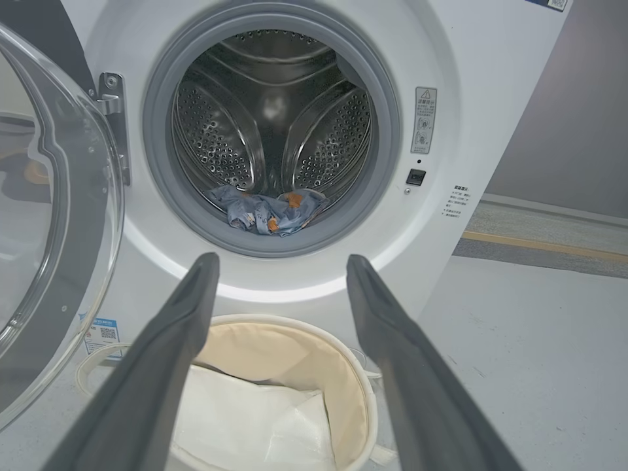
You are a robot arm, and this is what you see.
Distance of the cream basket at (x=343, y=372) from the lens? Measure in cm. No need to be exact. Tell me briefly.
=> The camera is separated from the cream basket at (x=343, y=372) by 52 cm.
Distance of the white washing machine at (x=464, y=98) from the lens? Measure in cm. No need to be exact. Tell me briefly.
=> The camera is separated from the white washing machine at (x=464, y=98) by 39 cm.
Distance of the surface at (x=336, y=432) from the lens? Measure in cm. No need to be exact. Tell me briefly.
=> The camera is separated from the surface at (x=336, y=432) by 50 cm.
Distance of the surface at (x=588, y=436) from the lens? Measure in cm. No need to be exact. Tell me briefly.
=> The camera is separated from the surface at (x=588, y=436) by 70 cm.
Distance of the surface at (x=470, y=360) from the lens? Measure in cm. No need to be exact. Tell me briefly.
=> The camera is separated from the surface at (x=470, y=360) by 83 cm.
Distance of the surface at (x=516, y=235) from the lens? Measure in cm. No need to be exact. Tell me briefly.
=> The camera is separated from the surface at (x=516, y=235) by 126 cm.
